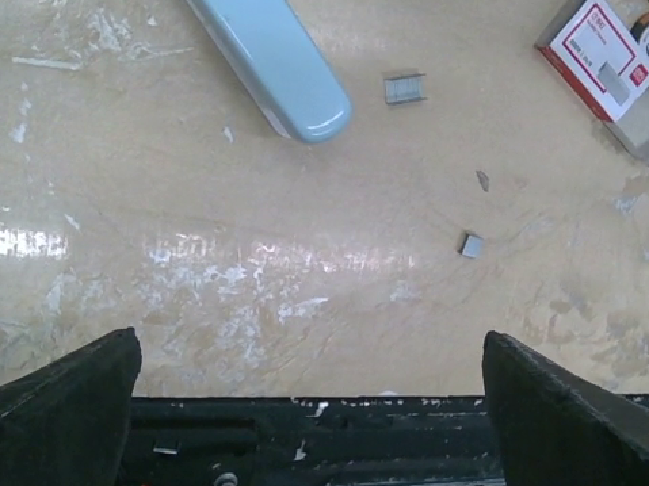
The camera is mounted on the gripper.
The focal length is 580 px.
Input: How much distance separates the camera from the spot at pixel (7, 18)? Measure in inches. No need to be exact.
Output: Its depth is about 9 inches.
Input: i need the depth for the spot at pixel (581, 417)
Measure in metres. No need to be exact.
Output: Roughly 0.09 metres.
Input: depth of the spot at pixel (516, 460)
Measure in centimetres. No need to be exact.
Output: I'd say 12 centimetres.
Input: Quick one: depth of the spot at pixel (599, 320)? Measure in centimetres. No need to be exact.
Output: I'd estimate 40 centimetres.
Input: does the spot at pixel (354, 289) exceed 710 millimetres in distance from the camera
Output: Nope.
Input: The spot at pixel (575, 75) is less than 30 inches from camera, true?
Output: Yep.
